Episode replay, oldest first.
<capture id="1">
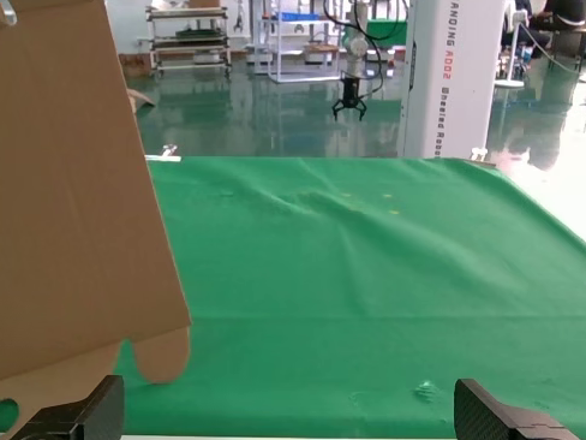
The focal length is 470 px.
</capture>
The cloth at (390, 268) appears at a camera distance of 0.52 meters.
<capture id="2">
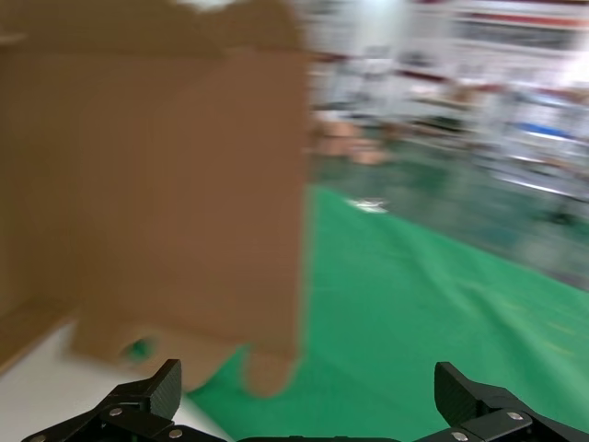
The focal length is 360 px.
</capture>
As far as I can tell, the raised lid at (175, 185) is 0.28 meters from the camera.
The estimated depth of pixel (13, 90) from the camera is 0.27 meters.
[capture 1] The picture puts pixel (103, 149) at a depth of 0.29 meters.
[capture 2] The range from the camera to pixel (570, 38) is 4.06 meters.
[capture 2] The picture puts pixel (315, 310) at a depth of 0.42 meters.
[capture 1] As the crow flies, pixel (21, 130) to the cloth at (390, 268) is 0.38 meters.
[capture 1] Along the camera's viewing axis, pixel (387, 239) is 0.57 meters out.
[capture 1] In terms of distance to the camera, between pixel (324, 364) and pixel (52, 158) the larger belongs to pixel (324, 364).
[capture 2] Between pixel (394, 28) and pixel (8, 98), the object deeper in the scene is pixel (394, 28).
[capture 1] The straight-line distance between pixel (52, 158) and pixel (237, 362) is 0.21 meters.
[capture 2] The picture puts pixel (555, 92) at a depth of 4.12 meters.
